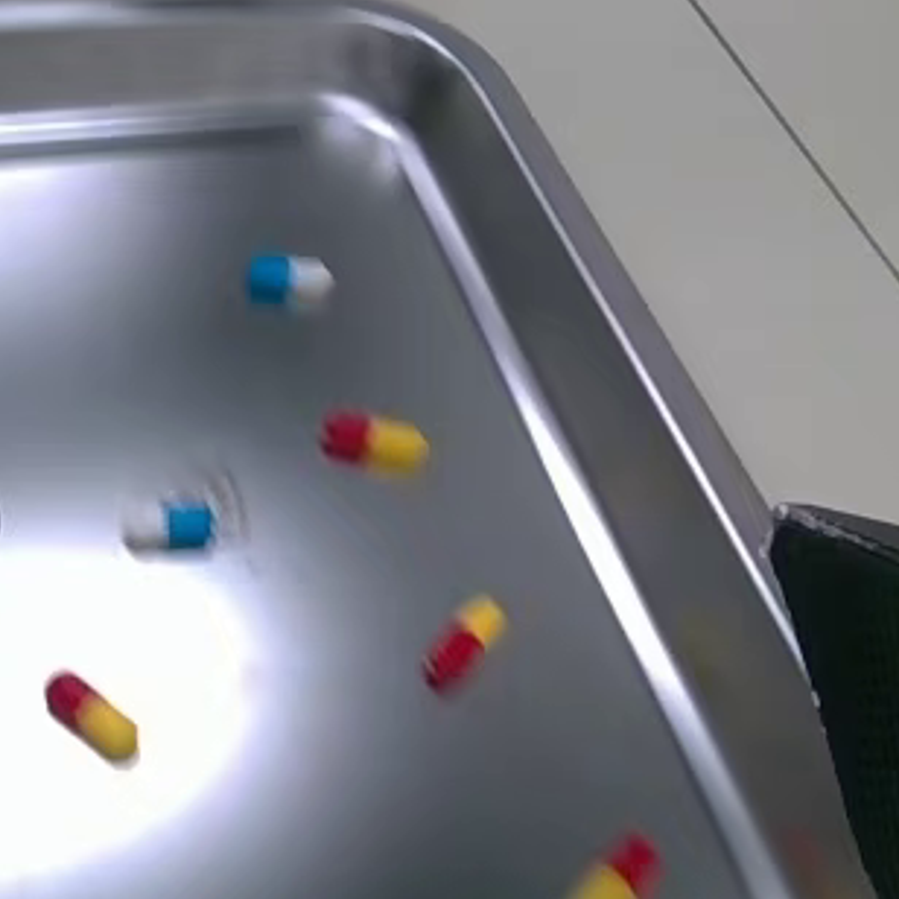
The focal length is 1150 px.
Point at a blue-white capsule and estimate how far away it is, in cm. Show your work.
Position in the image: (281, 281)
Edge pixels: (249, 280), (334, 280)
Size in pixels = 334 − 249 = 85 px
Real size ≈ 2.2 cm
Distance from the camera = focal length × real size / size in pixels = 1150 × 2.2 / 85 = 29.8 cm
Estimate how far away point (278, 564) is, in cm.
23.9
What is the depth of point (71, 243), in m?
0.29
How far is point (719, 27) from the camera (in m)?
0.39
